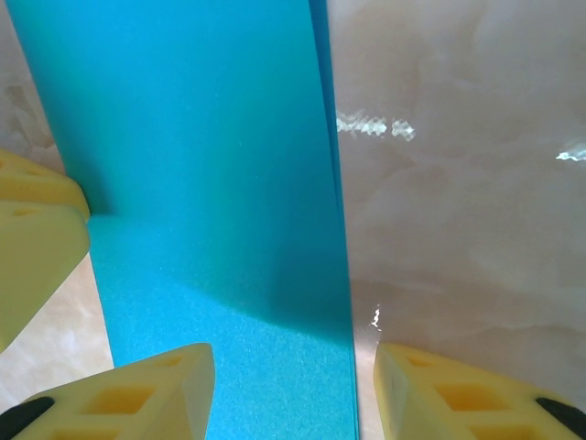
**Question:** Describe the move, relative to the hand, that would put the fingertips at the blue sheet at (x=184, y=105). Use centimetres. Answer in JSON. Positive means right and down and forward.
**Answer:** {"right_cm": -3.0, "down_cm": -5.9, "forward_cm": 3.2}

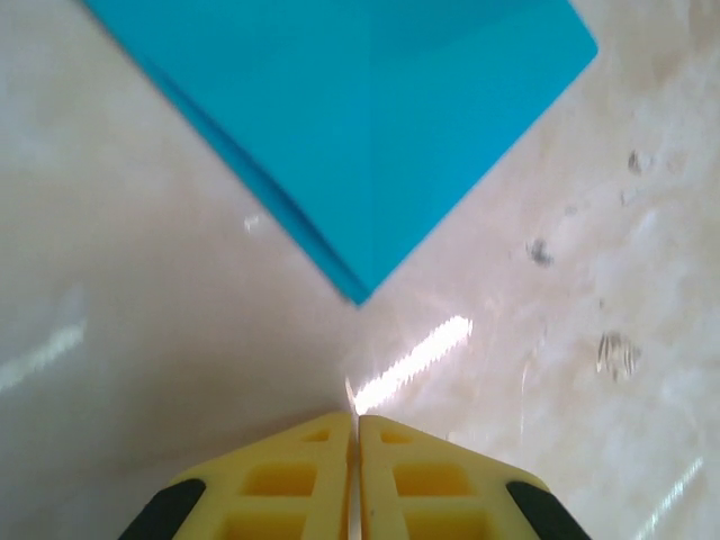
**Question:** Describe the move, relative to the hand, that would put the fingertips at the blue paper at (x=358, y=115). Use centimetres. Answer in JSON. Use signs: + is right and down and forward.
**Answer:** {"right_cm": 0.0, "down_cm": -6.1, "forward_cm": 3.1}

